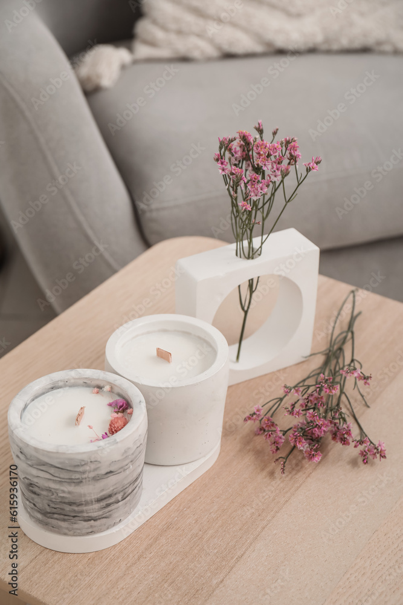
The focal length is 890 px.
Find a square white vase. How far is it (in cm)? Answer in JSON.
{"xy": [287, 308], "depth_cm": 72.4}
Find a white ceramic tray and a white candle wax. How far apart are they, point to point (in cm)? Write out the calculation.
White ceramic tray: at (147, 506), depth ≈ 58.2 cm
White candle wax: at (172, 343), depth ≈ 61.5 cm
Offset across the image ≈ 10.6 cm
Depth offset = 61.5 - 58.2 = 3.3 cm
Distance = √(offset across the image² + depth offset²) = √(10.6² + 3.3²) = 11.1 cm
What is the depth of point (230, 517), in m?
0.59
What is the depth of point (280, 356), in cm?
71.4
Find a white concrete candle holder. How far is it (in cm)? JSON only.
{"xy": [78, 467], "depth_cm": 51.3}
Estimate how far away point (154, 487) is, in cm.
59.5
